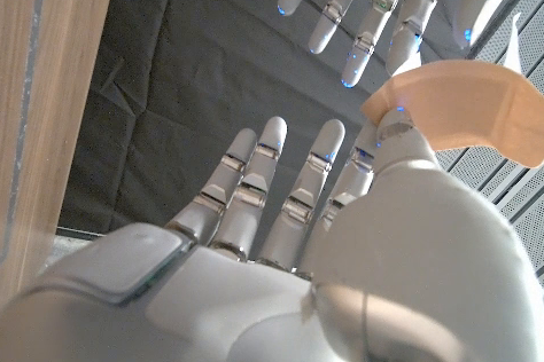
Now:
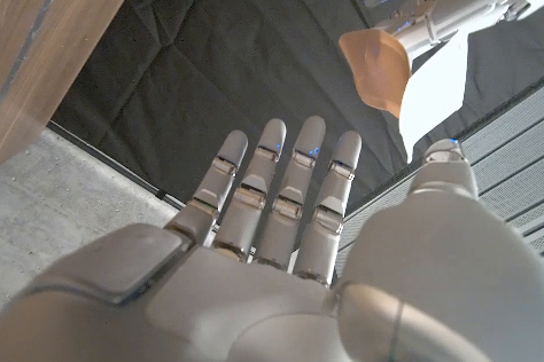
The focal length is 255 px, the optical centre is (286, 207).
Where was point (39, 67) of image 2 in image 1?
[33, 188]
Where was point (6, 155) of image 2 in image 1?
[29, 278]
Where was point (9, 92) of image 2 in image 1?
[14, 225]
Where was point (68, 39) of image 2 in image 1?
[50, 150]
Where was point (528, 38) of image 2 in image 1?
out of view
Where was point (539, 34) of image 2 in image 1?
out of view
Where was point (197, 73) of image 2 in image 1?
[178, 127]
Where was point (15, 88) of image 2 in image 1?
[18, 219]
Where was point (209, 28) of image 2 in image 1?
[175, 80]
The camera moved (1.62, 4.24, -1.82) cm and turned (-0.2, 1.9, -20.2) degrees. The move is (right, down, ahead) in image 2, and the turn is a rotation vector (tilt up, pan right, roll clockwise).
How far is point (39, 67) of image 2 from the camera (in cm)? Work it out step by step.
In image 1: (33, 188)
Lens distortion: small, but non-square pixels can throw off triangulation
Depth ≈ 43.5 cm
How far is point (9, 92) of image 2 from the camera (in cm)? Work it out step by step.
In image 1: (14, 225)
Lens distortion: small, but non-square pixels can throw off triangulation
Depth ≈ 40.8 cm
